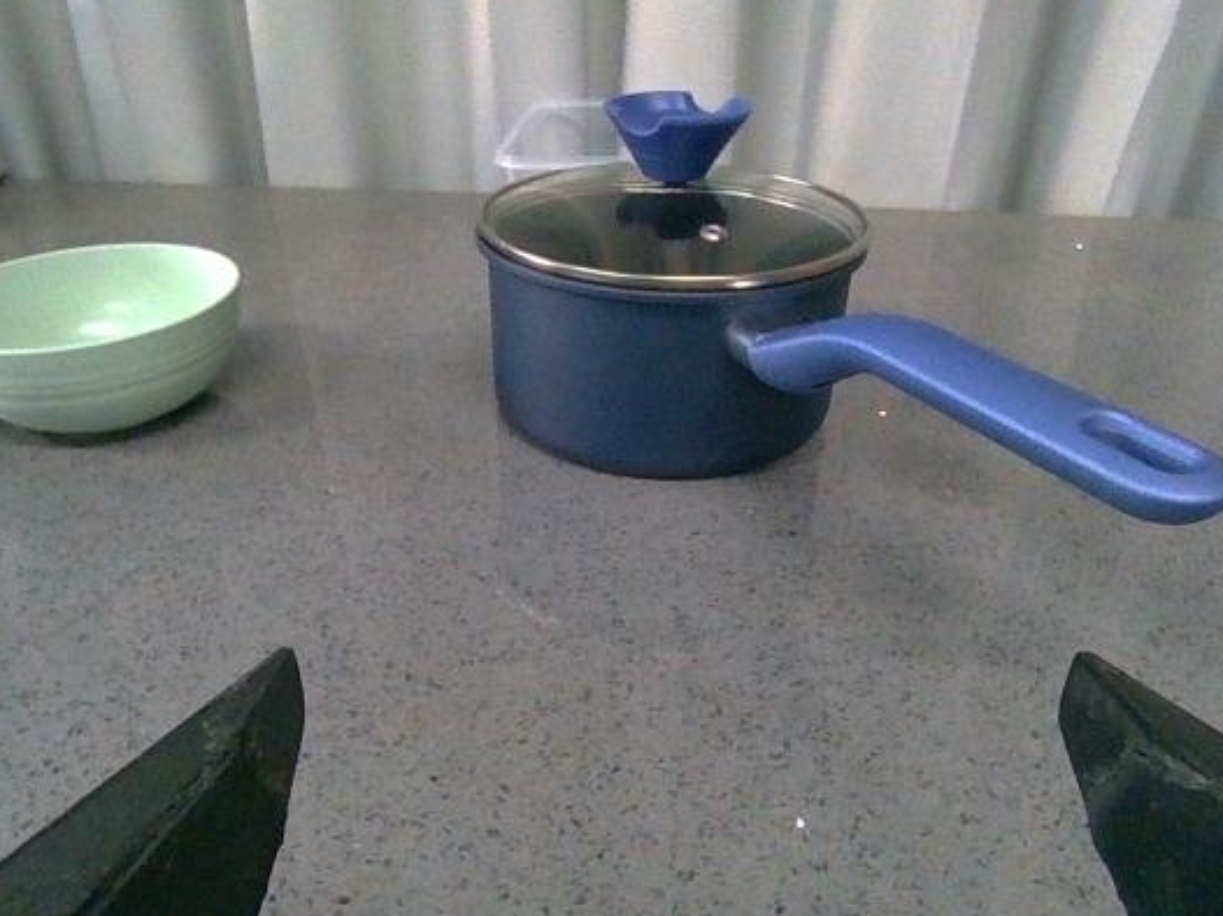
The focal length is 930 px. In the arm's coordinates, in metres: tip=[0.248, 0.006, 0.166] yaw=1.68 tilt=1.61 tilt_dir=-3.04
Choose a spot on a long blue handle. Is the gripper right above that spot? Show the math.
Long blue handle: pixel (996, 410)
Where the gripper would land: below the picture
Offset right in the picture ≈ 0.100 m
Offset up in the picture ≈ 0.145 m
Picture right, in the arm's axes = (cos(yaw), sin(yaw)) = (cos(1.68), sin(1.68)) = (-0.109, 0.994)
Picture up, in the arm's axes = (-sin(yaw), cos(yaw)) = (-0.994, -0.109)
Move = offset right × picture right + offset up × picture up = 0.100 × (-0.109, 0.994) + 0.145 × (-0.994, -0.109) = (-0.155, 0.084) m
Goal = tip + move = (0.248, 0.006) + (-0.155, 0.084) = (0.093, 0.090) m
Distance to move = √((-0.155)² + 0.084²) = 0.176 m
Lined up (within 0.02 m)? 0.176 ≥ 0.02, so no
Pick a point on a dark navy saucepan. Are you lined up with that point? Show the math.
Dark navy saucepan: pixel (670, 345)
Where the gripper would land: below the picture
Offset right in the picture ≈ 0.023 m
Offset up in the picture ≈ 0.258 m
Picture right, in the arm's axes = (cos(yaw), sin(yaw)) = (cos(1.68), sin(1.68)) = (-0.109, 0.994)
Picture up, in the arm's axes = (-sin(yaw), cos(yaw)) = (-0.994, -0.109)
Move = offset right × picture right + offset up × picture up = 0.023 × (-0.109, 0.994) + 0.258 × (-0.994, -0.109) = (-0.259, -0.005) m
Goal = tip + move = (0.248, 0.006) + (-0.259, -0.005) = (-0.011, 0.001) m
Distance to move = √((-0.259)² + (-0.005)²) = 0.259 m
Lined up (within 0.02 m)? 0.259 ≥ 0.02, so no
